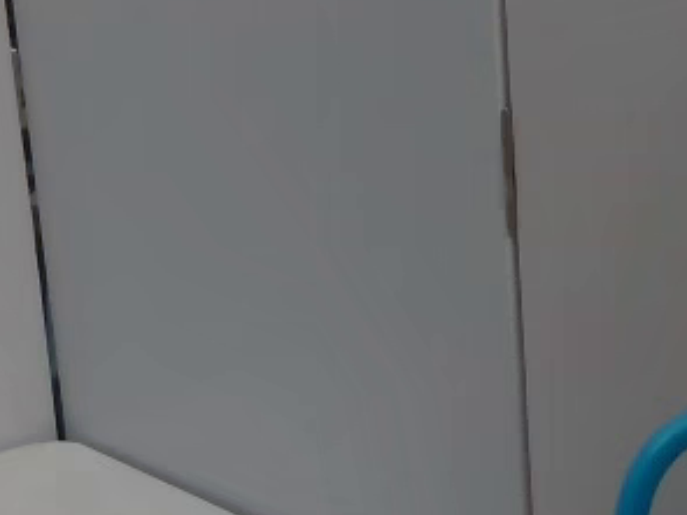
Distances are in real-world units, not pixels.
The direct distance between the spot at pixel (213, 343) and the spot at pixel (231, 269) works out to 48 millimetres.
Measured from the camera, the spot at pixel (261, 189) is 646 millimetres away.
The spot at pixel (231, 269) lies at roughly 680 millimetres from the camera.
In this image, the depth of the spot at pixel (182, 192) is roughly 705 millimetres.
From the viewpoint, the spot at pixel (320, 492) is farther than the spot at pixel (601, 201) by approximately 183 millimetres.
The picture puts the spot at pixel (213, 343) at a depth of 709 millimetres.
